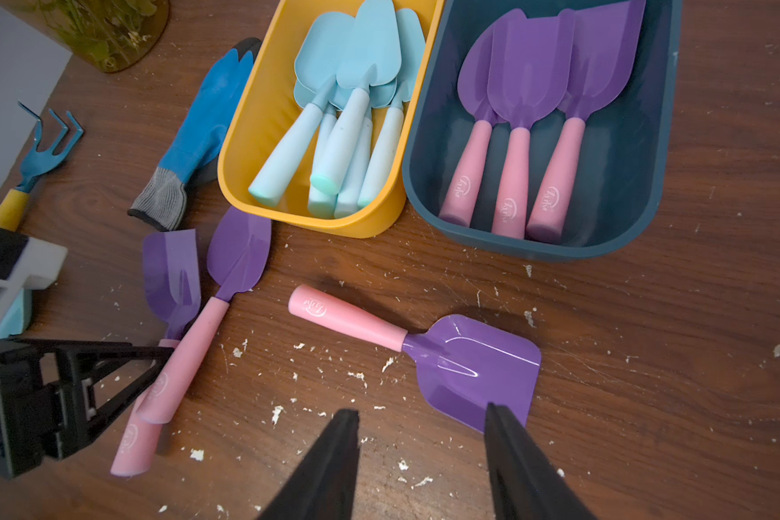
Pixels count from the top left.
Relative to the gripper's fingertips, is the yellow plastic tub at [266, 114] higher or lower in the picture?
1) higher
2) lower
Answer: 1) higher
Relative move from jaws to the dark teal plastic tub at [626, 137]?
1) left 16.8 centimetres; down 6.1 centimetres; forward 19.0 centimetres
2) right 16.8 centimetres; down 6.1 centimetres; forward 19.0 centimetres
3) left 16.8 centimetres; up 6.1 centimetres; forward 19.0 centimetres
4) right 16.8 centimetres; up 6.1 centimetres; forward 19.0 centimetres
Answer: 4) right 16.8 centimetres; up 6.1 centimetres; forward 19.0 centimetres
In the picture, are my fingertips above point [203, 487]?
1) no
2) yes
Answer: 2) yes
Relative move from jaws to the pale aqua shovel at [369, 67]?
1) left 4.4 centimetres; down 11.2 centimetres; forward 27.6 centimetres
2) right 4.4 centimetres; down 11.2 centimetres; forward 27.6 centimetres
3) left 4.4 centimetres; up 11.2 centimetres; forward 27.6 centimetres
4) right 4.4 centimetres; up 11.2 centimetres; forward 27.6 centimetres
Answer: 3) left 4.4 centimetres; up 11.2 centimetres; forward 27.6 centimetres
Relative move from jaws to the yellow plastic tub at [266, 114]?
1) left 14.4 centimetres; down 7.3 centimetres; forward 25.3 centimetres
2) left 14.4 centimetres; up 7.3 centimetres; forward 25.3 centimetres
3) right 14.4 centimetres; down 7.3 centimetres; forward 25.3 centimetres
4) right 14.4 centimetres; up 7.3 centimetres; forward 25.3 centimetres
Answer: 2) left 14.4 centimetres; up 7.3 centimetres; forward 25.3 centimetres
